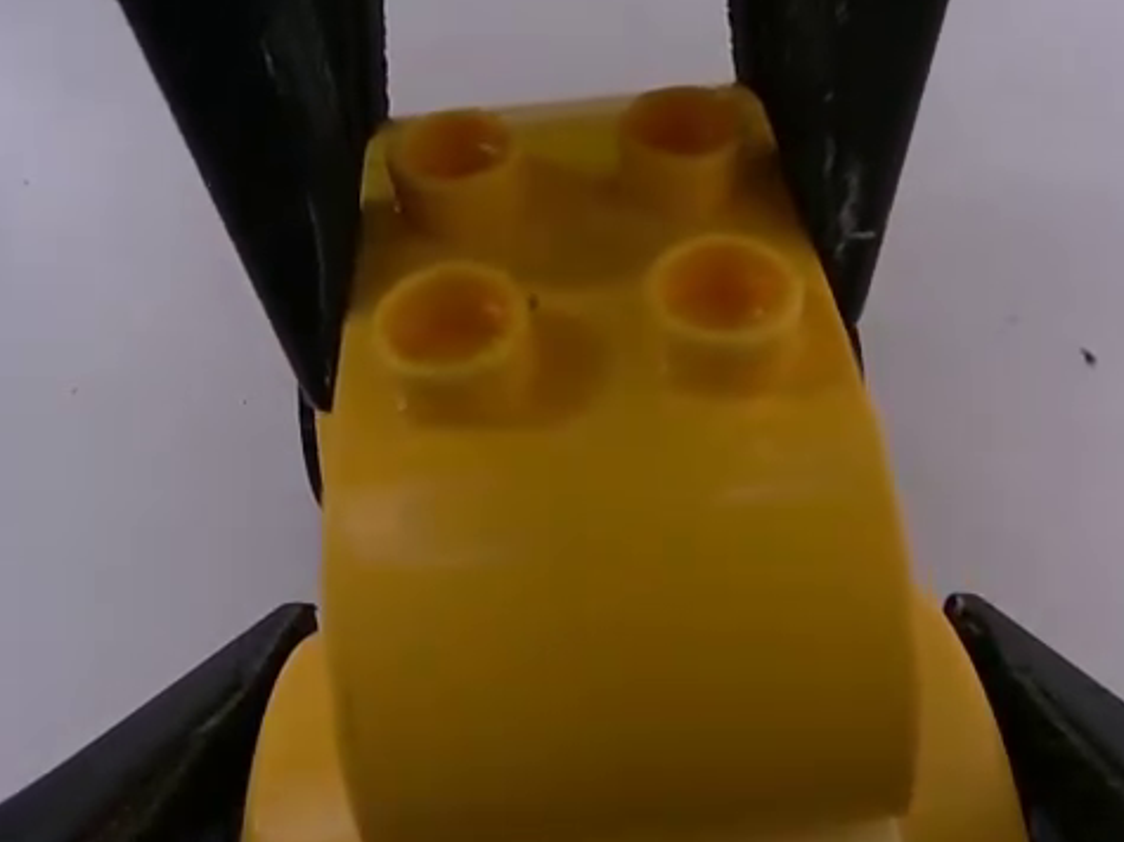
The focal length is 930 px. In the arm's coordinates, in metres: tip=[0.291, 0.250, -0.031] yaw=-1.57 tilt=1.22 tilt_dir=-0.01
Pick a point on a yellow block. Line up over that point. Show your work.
Yellow block: at (621, 609)
Where the gripper would land: (634, 651)
Error right in the image ≈ -0.001 m
Error up in the image ≈ -0.015 m, after correcting for the viewing angle (in raw pixels, the point is above the landing spot)
Image right, in the arm's axes = (cos(yaw), sin(yaw)) = (cos(-1.57), sin(-1.57)) = (0.001, -1.000)
Image up, in the arm's axes = (-sin(yaw), cos(yaw)) = (1.000, 0.001)
Move = error right * image right + error up * image up = -0.001 * (0.001, -1.000) + (-0.015) * (1.000, 0.001) = (-0.015, 0.001) m
Target = tip + move = (0.291, 0.250) + (-0.015, 0.001) = (0.276, 0.251) m
Distance to move = sqrt((-0.015)^2 + 0.001^2) = 0.015 m
Lined up already (within 0.02 m)? 0.015 < 0.02, so yes
